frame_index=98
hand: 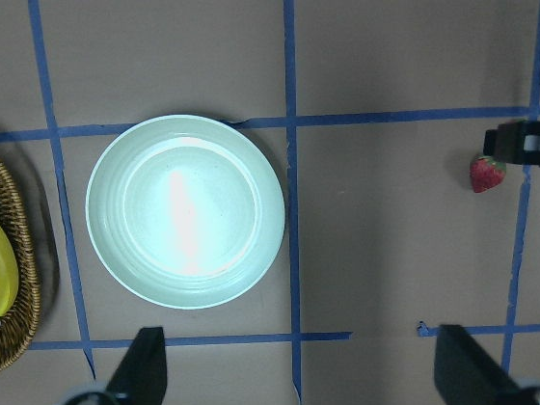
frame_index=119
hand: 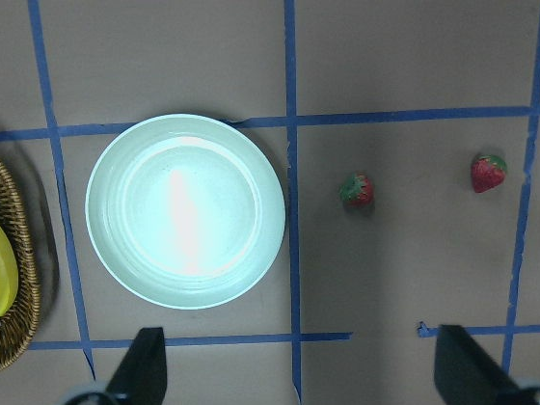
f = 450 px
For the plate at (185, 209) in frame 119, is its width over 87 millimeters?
yes

